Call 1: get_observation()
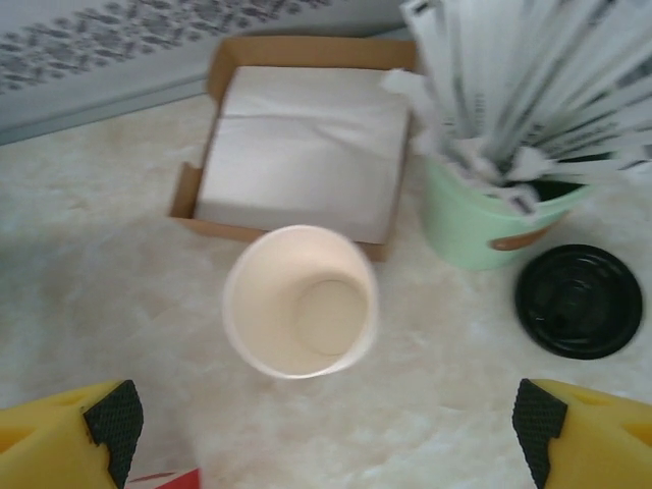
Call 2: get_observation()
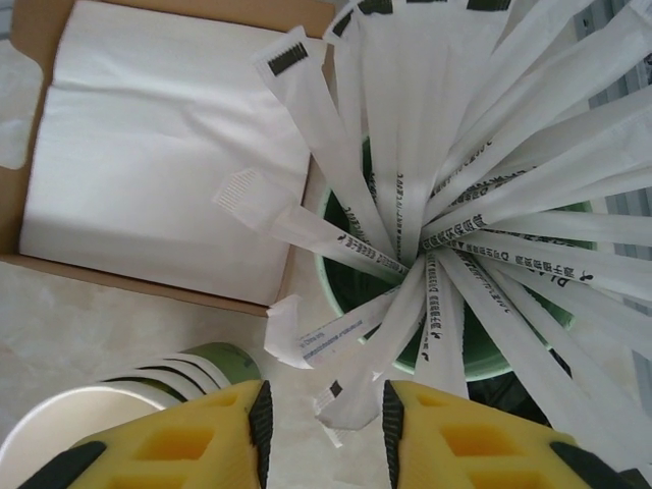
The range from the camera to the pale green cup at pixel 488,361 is 6.2 in.
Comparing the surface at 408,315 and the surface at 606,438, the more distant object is the surface at 408,315.
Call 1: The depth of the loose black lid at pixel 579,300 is 12.8 in.
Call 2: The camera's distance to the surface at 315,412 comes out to 11.9 in.
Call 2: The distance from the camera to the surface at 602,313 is 5.3 in.
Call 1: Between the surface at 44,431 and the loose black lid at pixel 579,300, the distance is 14.3 in.
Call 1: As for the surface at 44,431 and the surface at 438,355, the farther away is the surface at 438,355.
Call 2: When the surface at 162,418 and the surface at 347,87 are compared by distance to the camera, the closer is the surface at 162,418.
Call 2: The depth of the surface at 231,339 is 12.0 in.
